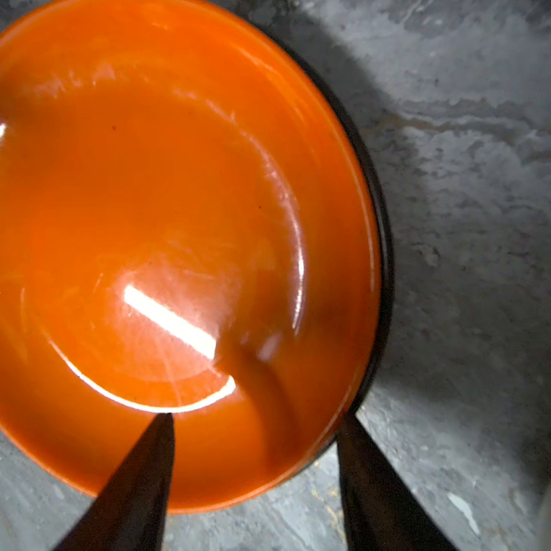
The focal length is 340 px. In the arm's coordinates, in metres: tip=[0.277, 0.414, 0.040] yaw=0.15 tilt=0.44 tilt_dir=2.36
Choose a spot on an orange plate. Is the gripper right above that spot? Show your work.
Orange plate: at (153, 237)
Where the gripper would land: (262, 398)
Gap right in the image ≈ -0.038 m
Gap up in the image ≈ 0.047 m
Image right, in the arm's axes = (cos(yaw), sin(yaw)) = (cos(0.15), sin(0.15)) = (0.989, 0.149)
Image up, in the arm's axes = (-sin(yaw), cos(yaw)) = (-0.149, 0.989)
Move = gap right × image right + gap up × image up = -0.038 × (0.989, 0.149) + 0.047 × (-0.149, 0.989) = (-0.045, 0.041) m
Goal = tip + move = (0.277, 0.414) + (-0.045, 0.041) = (0.232, 0.455) m
Distance to move = √((-0.045)² + 0.041²) = 0.061 m
Lined up (within 0.02 m)? 0.061 ≥ 0.02, so no
